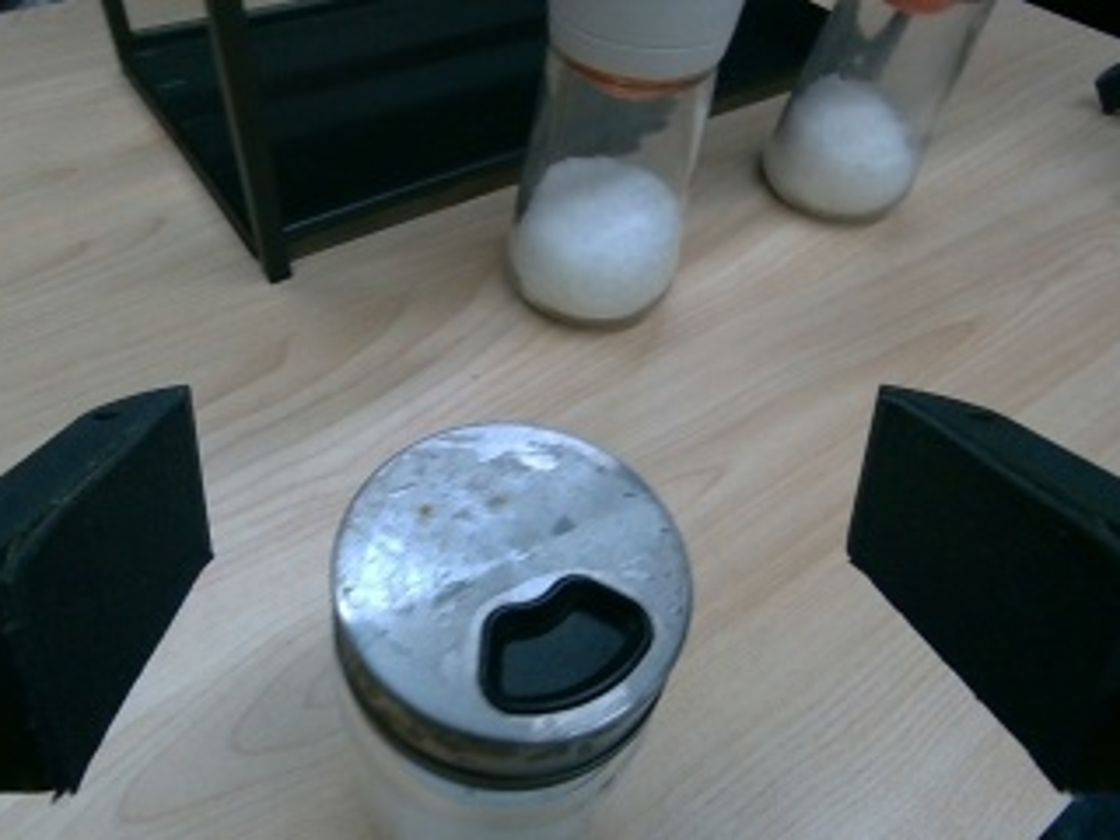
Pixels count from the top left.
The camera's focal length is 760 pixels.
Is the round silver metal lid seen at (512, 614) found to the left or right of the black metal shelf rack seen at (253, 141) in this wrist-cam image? right
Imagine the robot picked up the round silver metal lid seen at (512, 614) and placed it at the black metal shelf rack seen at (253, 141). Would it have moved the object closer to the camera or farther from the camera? farther
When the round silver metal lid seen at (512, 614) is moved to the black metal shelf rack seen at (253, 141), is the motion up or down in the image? up
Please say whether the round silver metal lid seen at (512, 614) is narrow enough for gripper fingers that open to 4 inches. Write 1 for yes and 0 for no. 1
